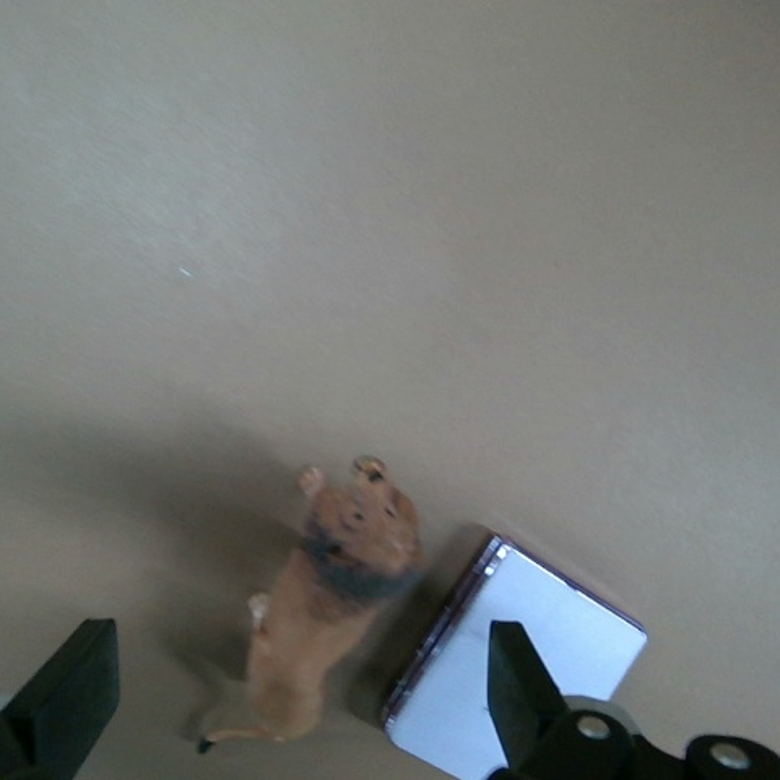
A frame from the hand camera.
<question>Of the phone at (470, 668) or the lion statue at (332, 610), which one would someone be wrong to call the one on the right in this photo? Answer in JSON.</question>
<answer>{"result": "the lion statue"}</answer>
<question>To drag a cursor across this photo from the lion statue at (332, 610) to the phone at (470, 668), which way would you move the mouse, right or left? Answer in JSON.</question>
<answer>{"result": "right"}</answer>
